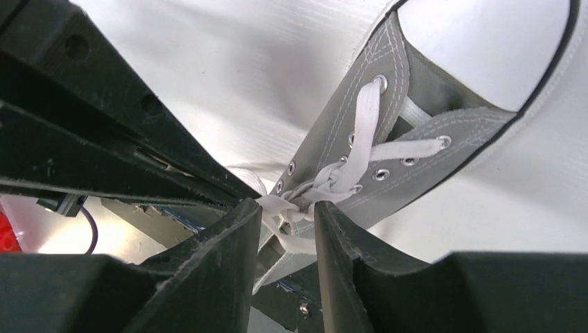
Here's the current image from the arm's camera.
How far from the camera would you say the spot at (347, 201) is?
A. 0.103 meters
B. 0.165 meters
B

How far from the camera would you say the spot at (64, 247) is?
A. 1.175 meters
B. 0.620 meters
B

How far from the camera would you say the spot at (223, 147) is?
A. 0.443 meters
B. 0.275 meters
B

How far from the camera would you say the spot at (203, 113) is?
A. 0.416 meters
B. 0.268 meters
B

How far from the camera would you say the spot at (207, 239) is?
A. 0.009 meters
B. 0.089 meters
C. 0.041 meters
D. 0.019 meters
B

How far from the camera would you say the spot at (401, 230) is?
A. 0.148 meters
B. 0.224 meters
B

